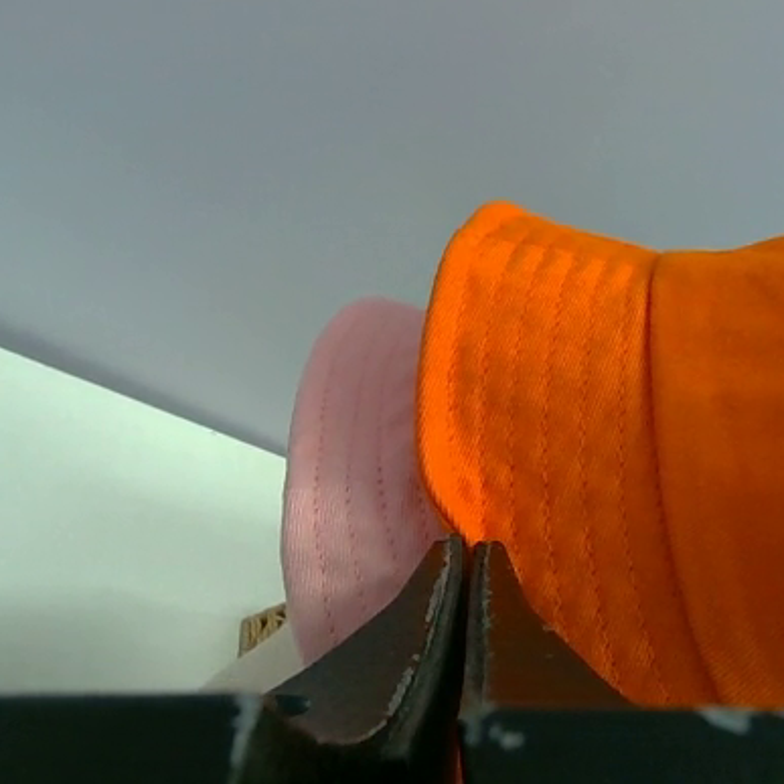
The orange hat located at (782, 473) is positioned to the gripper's right.
